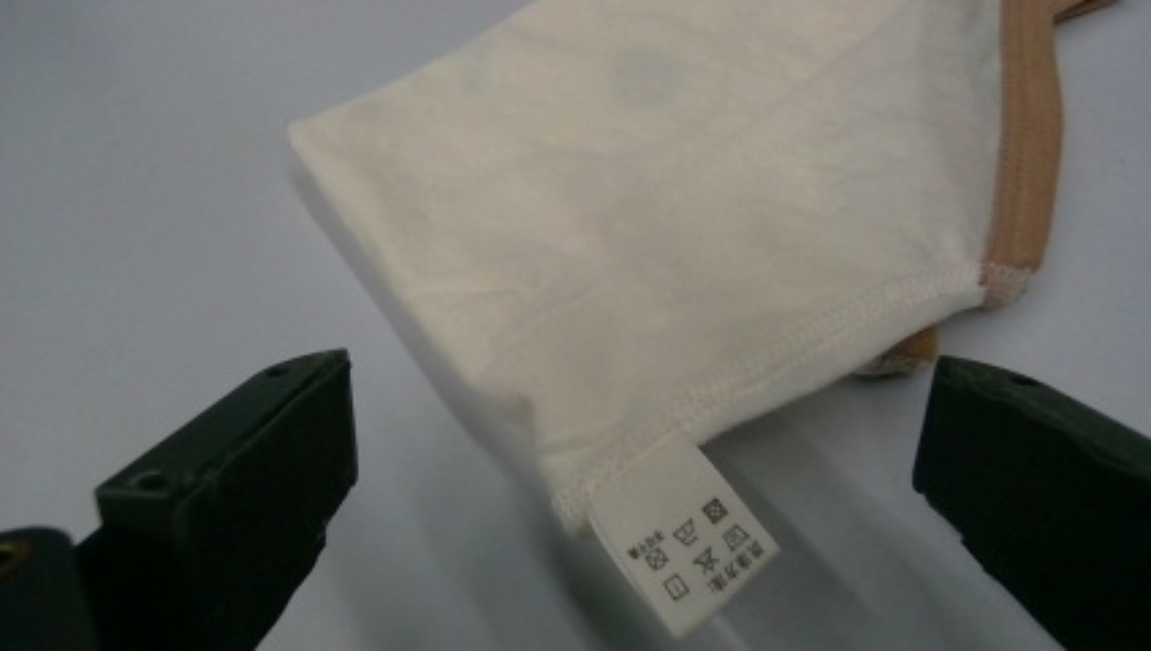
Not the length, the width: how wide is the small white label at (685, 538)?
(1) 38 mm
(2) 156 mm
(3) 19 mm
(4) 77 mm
(3) 19 mm
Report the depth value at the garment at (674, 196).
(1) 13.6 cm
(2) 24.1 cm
(1) 13.6 cm
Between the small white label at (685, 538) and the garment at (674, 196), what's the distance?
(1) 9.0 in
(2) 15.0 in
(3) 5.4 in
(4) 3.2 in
(4) 3.2 in
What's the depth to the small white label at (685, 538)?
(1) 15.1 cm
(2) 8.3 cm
(2) 8.3 cm
